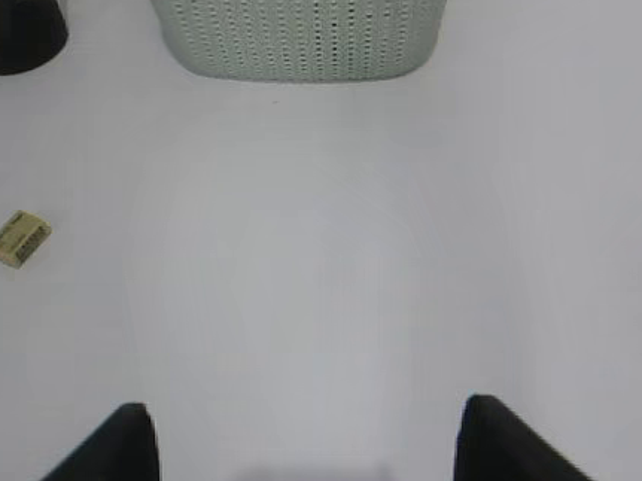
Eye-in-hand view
Q: What's the along-axis gap between the gripper tips and the basket at pixel x=242, y=24, in meters?
A: 0.392
Q: What's the along-axis gap between the gripper tips and the yellow eraser at pixel x=26, y=231, in meters?
A: 0.306
Q: Up or down from the gripper's aim in the wrist cam: how far to the basket at pixel x=242, y=24, in meters? Positive means up.
A: 0.041
Q: Relative to my gripper, is the yellow eraser at pixel x=26, y=231 on the left or the right?
A: left
Q: Sideways move to line up with the basket at pixel x=242, y=24, please. Report lengths in meters. Use signs: + is right.
A: -0.034
